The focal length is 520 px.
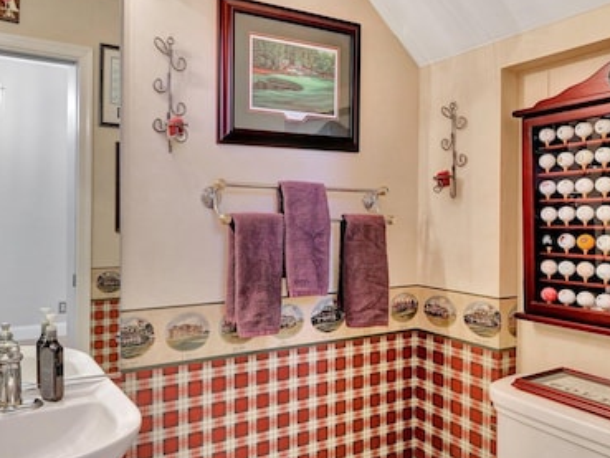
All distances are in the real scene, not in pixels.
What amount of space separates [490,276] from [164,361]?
3.64 feet

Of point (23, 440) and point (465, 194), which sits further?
point (465, 194)

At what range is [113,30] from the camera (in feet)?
4.52

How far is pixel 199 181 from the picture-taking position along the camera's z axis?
5.06 feet

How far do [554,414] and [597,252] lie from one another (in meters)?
0.49

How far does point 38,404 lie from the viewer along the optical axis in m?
1.22

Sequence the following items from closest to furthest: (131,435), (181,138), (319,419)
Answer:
(131,435)
(181,138)
(319,419)

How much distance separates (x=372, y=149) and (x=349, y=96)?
0.21m

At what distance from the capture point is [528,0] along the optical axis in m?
1.67

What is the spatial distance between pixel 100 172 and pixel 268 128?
56 cm

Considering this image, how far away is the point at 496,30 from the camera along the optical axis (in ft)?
5.89

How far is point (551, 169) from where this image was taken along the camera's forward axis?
1.76 m

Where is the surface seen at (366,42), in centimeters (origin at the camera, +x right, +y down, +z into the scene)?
(21, -67, 191)

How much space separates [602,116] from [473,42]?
48cm

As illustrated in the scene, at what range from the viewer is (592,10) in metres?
1.60

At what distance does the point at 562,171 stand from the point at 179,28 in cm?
125

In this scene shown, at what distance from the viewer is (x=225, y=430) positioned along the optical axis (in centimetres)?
163

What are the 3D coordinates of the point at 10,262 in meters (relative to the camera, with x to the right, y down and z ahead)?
(-0.78, 0.09, 1.27)

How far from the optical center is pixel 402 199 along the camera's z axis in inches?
79.5

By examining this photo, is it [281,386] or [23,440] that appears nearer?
[23,440]

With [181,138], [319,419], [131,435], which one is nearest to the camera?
[131,435]

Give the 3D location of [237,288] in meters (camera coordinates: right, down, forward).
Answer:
(-0.21, 0.18, 1.54)

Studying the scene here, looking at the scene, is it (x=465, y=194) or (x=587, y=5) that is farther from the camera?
(x=465, y=194)
